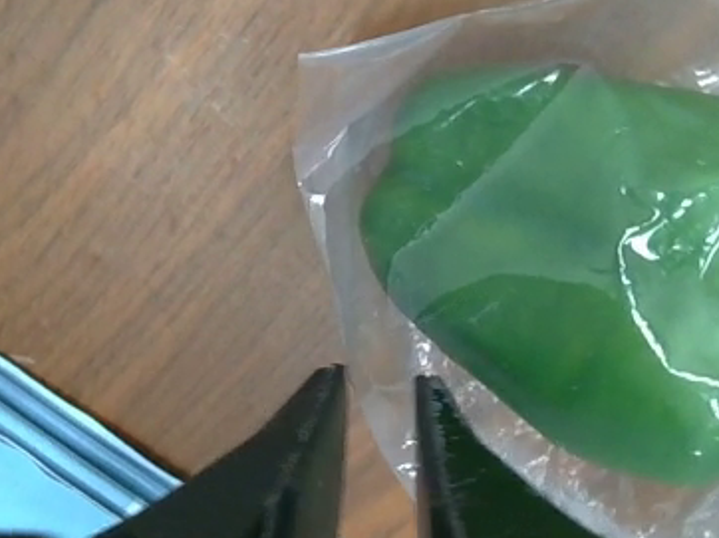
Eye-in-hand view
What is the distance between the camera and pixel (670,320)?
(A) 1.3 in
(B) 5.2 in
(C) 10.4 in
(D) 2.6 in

B

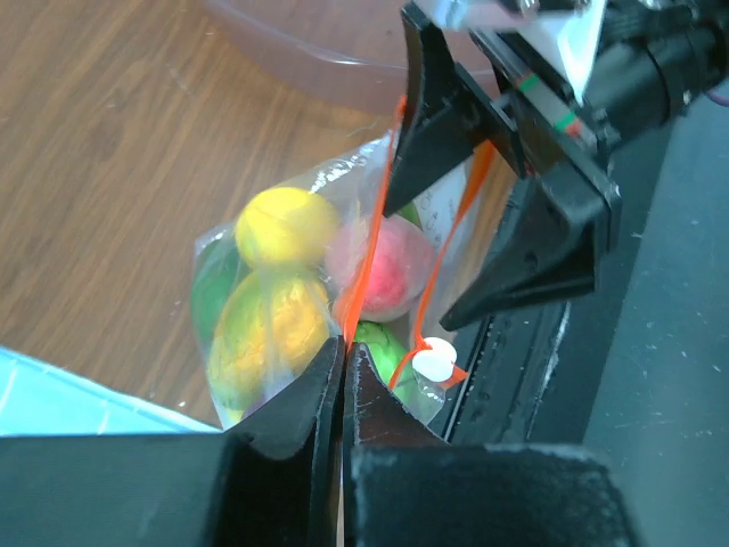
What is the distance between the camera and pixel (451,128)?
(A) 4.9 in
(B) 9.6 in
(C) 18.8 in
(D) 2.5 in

B

